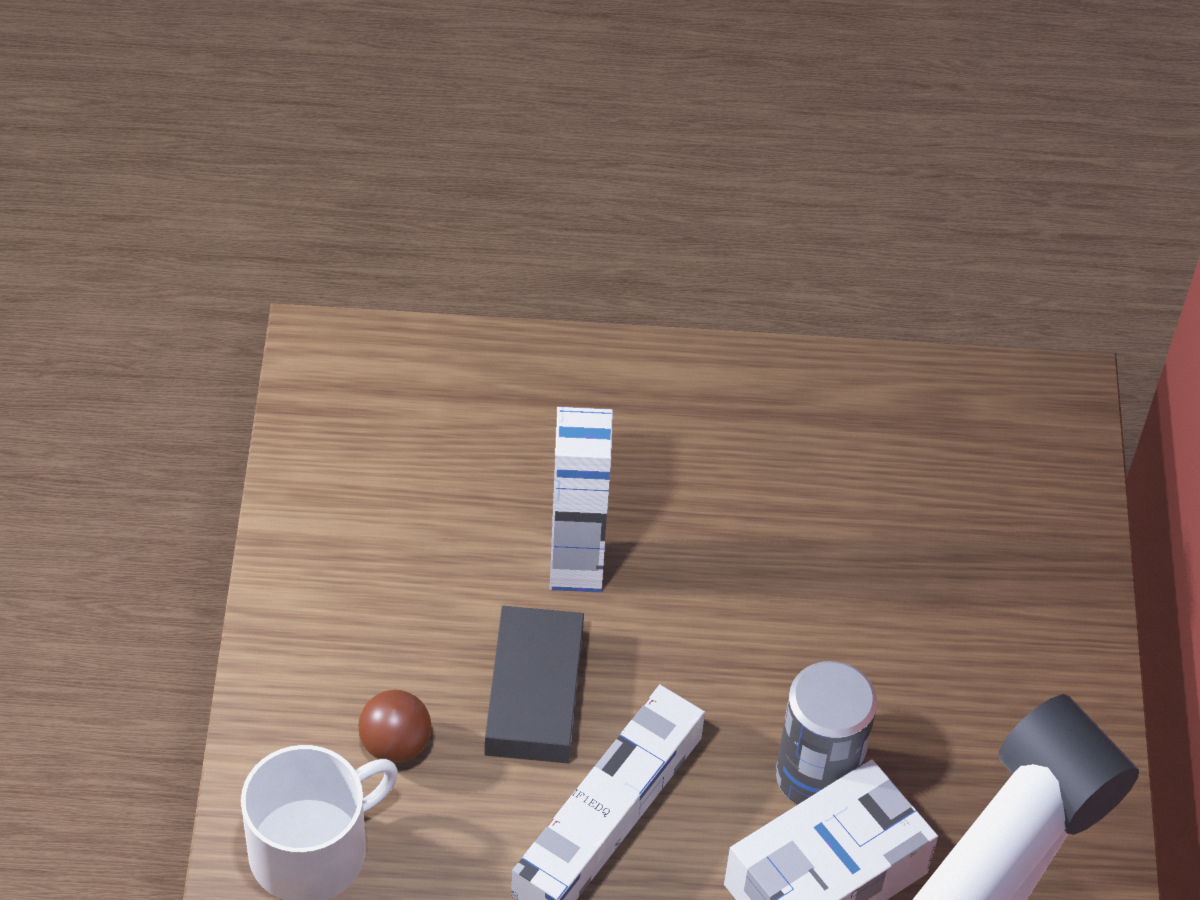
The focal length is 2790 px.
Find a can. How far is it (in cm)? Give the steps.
Pixel: (824, 728)
Edge pixels: (783, 727), (868, 742)
Size in the image = √((868 − 783)² + (742 − 727)²) = 86 px
Real size ≈ 6.4 cm
Depth = focal length × real size / size in the image = 2790 × 6.4 / 86 = 207.6 cm
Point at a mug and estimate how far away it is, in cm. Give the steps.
Pixel: (309, 820)
Edge pixels: (242, 811), (364, 835)
Size in the image = √((364 − 242)² + (835 − 811)²) = 124 px
Real size ≈ 9.7 cm
Depth = focal length × real size / size in the image = 2790 × 9.7 / 124 = 218.2 cm
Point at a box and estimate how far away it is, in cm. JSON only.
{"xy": [836, 845], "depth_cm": 207.8}
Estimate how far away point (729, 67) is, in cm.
377.1
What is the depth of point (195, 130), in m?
3.666
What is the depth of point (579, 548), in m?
2.224
